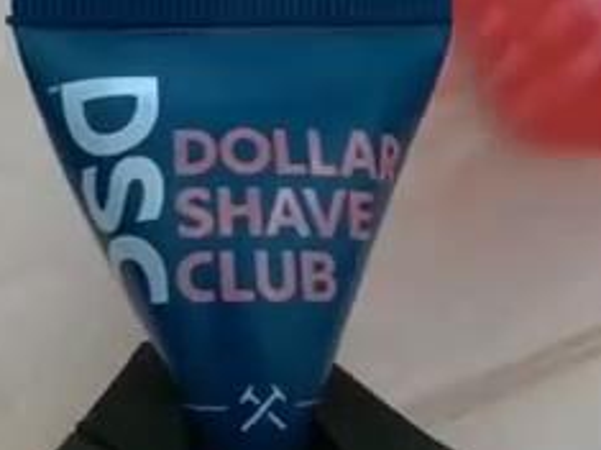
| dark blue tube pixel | (231, 187) |
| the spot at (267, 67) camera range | 0.076 m. |
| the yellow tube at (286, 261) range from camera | Yellow tube not found. |
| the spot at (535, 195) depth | 0.150 m. |
